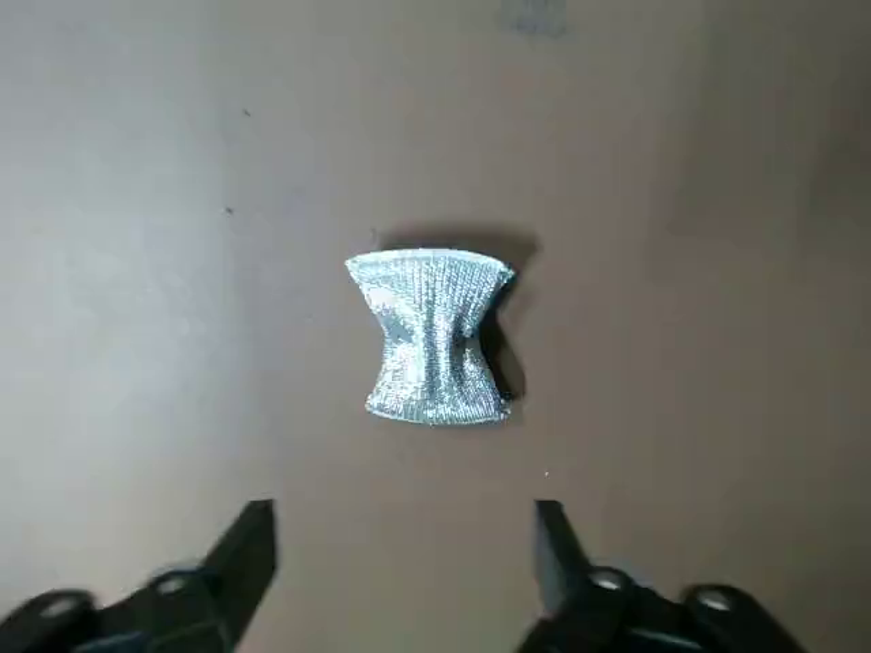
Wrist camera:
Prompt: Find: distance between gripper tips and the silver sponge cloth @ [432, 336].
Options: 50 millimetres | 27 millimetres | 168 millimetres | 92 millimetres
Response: 168 millimetres

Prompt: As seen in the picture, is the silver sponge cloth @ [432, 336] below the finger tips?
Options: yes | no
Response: no

